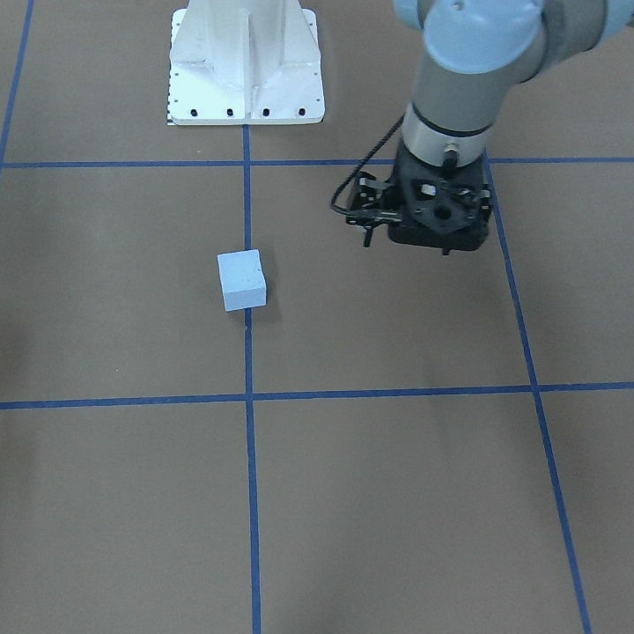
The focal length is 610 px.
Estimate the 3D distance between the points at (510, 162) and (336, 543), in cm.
67.8
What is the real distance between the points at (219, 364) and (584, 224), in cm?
62.0
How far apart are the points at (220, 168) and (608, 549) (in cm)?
77.7
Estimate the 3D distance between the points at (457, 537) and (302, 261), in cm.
44.0
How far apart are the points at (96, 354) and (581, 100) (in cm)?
93.1
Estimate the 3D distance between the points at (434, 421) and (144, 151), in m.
0.627
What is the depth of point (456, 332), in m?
0.888
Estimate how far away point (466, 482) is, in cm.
80.2
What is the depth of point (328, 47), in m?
1.112
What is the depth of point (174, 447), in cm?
80.4
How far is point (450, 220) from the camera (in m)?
0.527
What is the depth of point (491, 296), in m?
0.917
